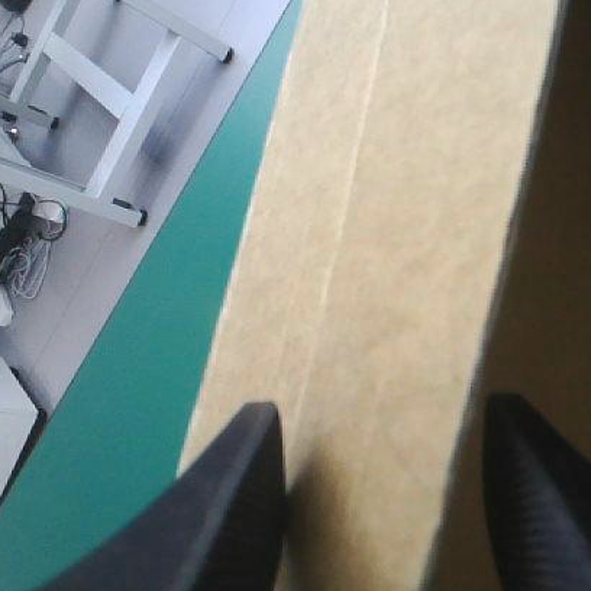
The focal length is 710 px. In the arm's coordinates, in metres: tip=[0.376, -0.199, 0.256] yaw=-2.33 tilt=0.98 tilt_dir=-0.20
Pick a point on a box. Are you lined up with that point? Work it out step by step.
Box: pixel (459, 112)
Spot straight below the gripper: (384, 448)
Error right in the image ≈ 0.032 m
Error up in the image ≈ 0.042 m
Image right, in the arm's axes = (cos(yaw), sin(yaw)) = (cos(-2.33), sin(-2.33)) = (-0.688, -0.725)
Image up, in the arm's axes = (-sin(yaw), cos(yaw)) = (0.725, -0.688)
Move = error right · image right + error up · image up = 0.032 · (-0.688, -0.725) + 0.042 · (0.725, -0.688) = (0.008, -0.052) m
Goal = tip + move = (0.376, -0.199) + (0.008, -0.052) = (0.384, -0.251) m
Length of the move = √(0.008² + (-0.052)²) = 0.053 m
Lined up (within 0.02 m)? 0.053 ≥ 0.02, so no
